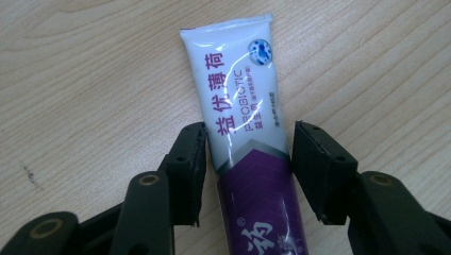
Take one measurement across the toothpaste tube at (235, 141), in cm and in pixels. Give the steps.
Real size: about 3.1 cm
Opposite edges: (209, 145), (285, 134)
Size in the image = sqrt((285 - 209)^2 + (145 - 134)^2) = 77 px
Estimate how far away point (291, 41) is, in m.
0.119
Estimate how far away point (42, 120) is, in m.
0.120
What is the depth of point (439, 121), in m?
0.115
